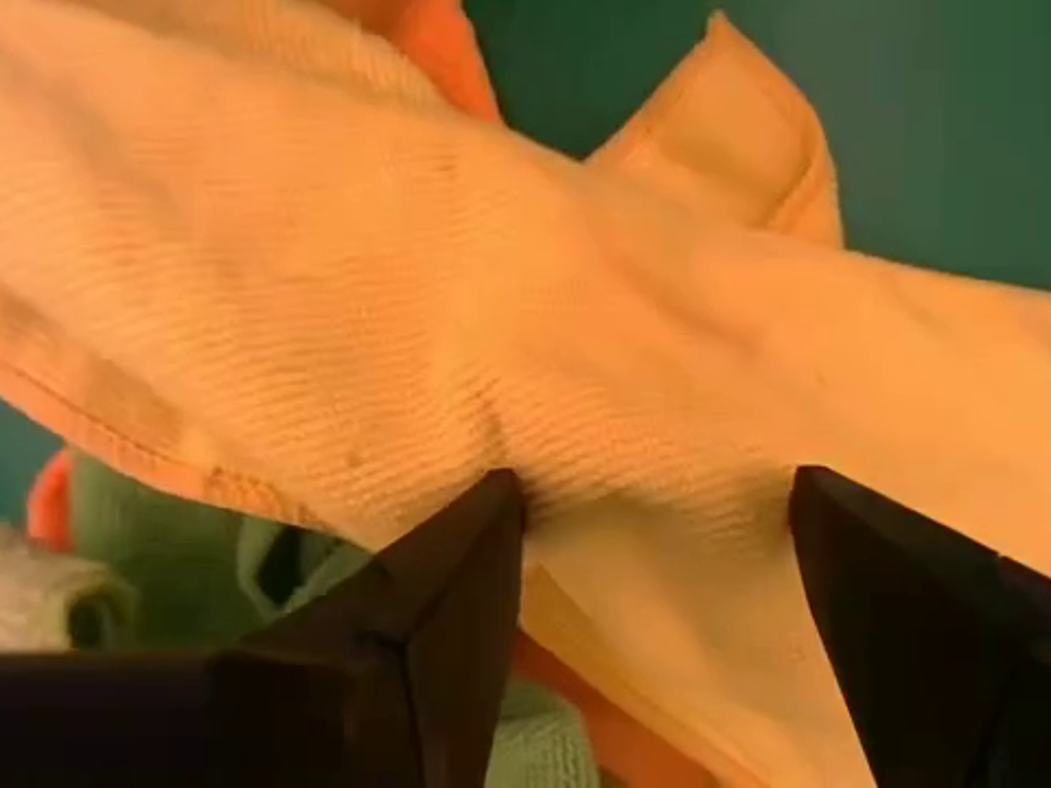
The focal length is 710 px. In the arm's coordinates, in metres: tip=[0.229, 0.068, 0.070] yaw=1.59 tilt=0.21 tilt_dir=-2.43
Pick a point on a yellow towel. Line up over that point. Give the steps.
Yellow towel: pixel (642, 515)
Going straight down, the gripper lands at: (655, 505)
Error right in the image ≈ -0.003 m
Error up in the image ≈ -0.002 m
Image right, in the arm's axes = (cos(yaw), sin(yaw)) = (cos(1.59), sin(1.59)) = (-0.019, 1.000)
Image up, in the arm's axes = (-sin(yaw), cos(yaw)) = (-1.000, -0.019)
Move = error right * image right + error up * image up = -0.003 * (-0.019, 1.000) + (-0.002) * (-1.000, -0.019) = (0.002, -0.003) m
Target = tip + move = (0.229, 0.068) + (0.002, -0.003) = (0.231, 0.065) m
Distance to move = sqrt(0.002^2 + (-0.003)^2) = 0.004 m
Lined up before the move (within 0.02 m)? 0.004 < 0.02, so yes
